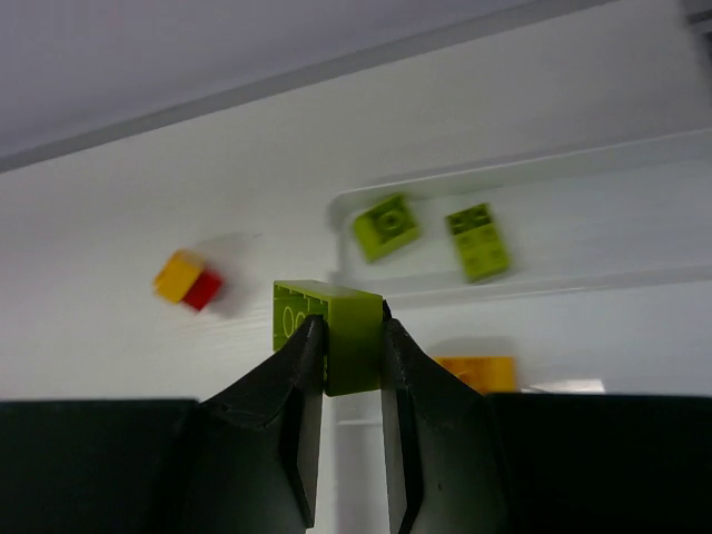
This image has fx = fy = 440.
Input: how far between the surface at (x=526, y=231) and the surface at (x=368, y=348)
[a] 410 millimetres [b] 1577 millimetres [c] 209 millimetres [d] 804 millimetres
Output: [c] 209 millimetres
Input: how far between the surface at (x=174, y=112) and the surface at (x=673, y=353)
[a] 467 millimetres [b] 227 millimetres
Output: [a] 467 millimetres
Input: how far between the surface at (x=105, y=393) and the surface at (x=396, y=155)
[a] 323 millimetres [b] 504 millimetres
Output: [a] 323 millimetres
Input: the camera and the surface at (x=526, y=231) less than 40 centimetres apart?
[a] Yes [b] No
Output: [a] Yes
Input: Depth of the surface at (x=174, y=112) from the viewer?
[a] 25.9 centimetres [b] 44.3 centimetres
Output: [b] 44.3 centimetres
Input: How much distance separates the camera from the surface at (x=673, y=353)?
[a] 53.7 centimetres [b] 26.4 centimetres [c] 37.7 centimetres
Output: [b] 26.4 centimetres
